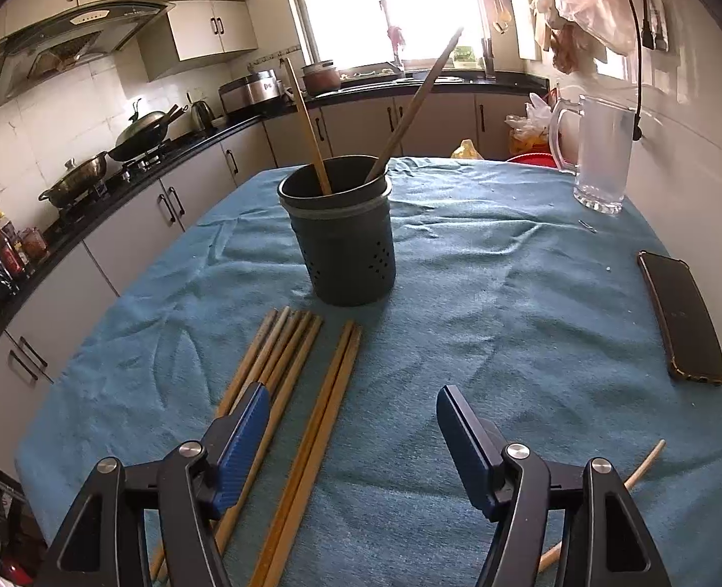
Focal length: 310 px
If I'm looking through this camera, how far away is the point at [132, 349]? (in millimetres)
It's 260 millimetres away.
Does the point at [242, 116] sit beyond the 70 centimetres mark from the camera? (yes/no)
Yes.
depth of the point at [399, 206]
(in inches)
That's 14.7 inches.
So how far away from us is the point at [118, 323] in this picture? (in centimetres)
Approximately 29.8 centimetres.
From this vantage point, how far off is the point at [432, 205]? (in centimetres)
36.3 centimetres.
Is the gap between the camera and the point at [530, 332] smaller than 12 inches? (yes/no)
Yes.
